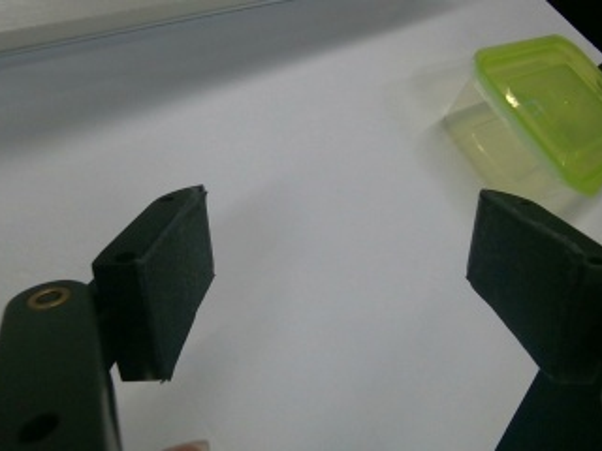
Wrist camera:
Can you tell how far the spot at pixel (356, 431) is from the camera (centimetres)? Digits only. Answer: 16.6
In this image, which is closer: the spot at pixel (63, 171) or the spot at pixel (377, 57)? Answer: spot at pixel (63, 171)
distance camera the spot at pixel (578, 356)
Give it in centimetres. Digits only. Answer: 7.7
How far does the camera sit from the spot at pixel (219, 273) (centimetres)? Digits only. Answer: 17.7
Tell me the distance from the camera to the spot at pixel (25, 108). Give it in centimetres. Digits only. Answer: 18.0
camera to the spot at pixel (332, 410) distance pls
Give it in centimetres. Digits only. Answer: 16.7
